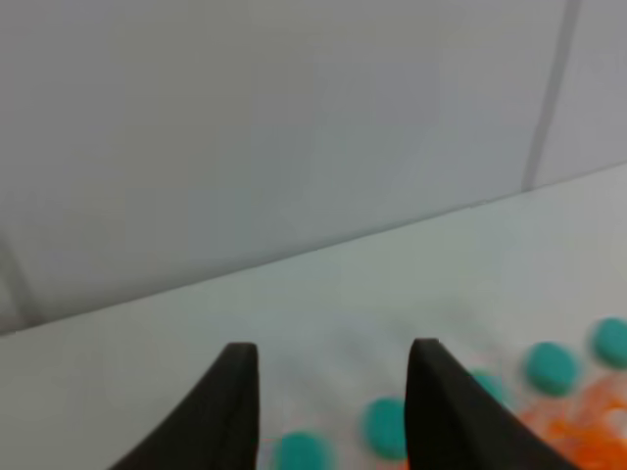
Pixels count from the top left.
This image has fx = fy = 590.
Let me know the depth of the point at <507, 175>. (Unit: cm) Tell me briefly.
Close to 52.5 cm.
How far off is the point at <519, 332> from whoever took this picture, in cm? Tell me briefly.
Its depth is about 39.9 cm.
dist the point at <519, 332> to the point at <363, 315>, in cm? Tell me briefly.
Approximately 10.4 cm.
How far does the point at <489, 408> lie from the point of view of this shot, in cm? Tell me briefly.
About 9.4 cm from the camera.
Guess how far the point at <363, 315> is from the lens. (Unit: cm) Tell me briefly.
Roughly 41.0 cm.
